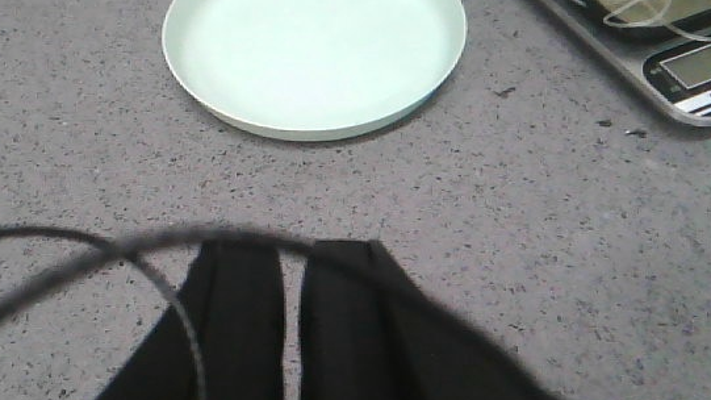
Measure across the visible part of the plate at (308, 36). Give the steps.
Physical span ≈ 18.1 cm
Edges: (162, 37), (464, 37)
Span in the image = 464 − 162 = 302 px
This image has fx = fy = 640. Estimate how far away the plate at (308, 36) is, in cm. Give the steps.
Distance = focal length × physical span ÷ span in the image = 640 × 18.1 ÷ 302 = 38.4 cm
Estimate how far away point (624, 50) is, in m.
0.358
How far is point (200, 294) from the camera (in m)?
0.094
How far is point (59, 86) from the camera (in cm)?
40.0
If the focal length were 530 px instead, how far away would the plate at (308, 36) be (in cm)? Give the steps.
Distance = focal length × physical span ÷ span in the image = 530 × 18.1 ÷ 302 = 31.8 cm
